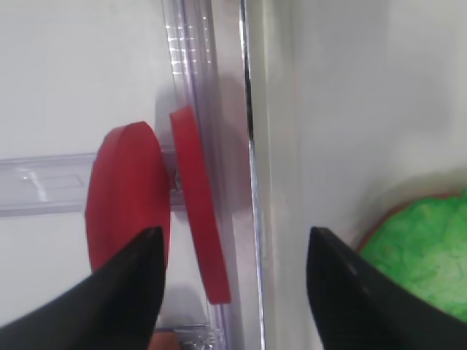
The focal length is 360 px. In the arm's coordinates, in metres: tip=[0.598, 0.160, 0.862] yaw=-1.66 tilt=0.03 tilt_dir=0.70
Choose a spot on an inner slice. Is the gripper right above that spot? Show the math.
Inner slice: pixel (201, 211)
Where the gripper would land: (237, 161)
Gap right in the picture ≈ -0.011 m
Gap up in the picture ≈ 0.013 m (measured in the arm's xy plane; from this camera angle, the point appears below the landing spot)
Picture right, in the arm's axes = (cos(yaw), sin(yaw)) = (cos(-1.66), sin(-1.66)) = (-0.089, -0.996)
Picture up, in the arm's axes = (-sin(yaw), cos(yaw)) = (0.996, -0.089)
Move = gap right × picture right + gap up × picture up = -0.011 × (-0.089, -0.996) + 0.013 × (0.996, -0.089) = (0.014, 0.010) m
Target = tip + move = (0.598, 0.160) + (0.014, 0.010) = (0.612, 0.170) m
Distance to move = √(0.014² + 0.010²) = 0.017 m
Lined up (within 0.02 m)? 0.017 < 0.02, so yes
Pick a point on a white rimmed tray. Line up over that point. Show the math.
White rimmed tray: pixel (306, 109)
Where the gripper would land: (237, 161)
Gap right in the picture ≈ 0.036 m
Gap up in the picture ≈ 0.028 m
Picture right, in the arm's axes = (cos(yaw), sin(yaw)) = (cos(-1.66), sin(-1.66)) = (-0.089, -0.996)
Picture up, in the arm's axes = (-sin(yaw), cos(yaw)) = (0.996, -0.089)
Move = gap right × picture right + gap up × picture up = 0.036 × (-0.089, -0.996) + 0.028 × (0.996, -0.089) = (0.025, -0.038) m
Target = tip + move = (0.598, 0.160) + (0.025, -0.038) = (0.623, 0.122) m
Distance to move = √(0.025² + (-0.038)²) = 0.045 m
Lined up already (within 0.02 m)? 0.045 ≥ 0.02, so no
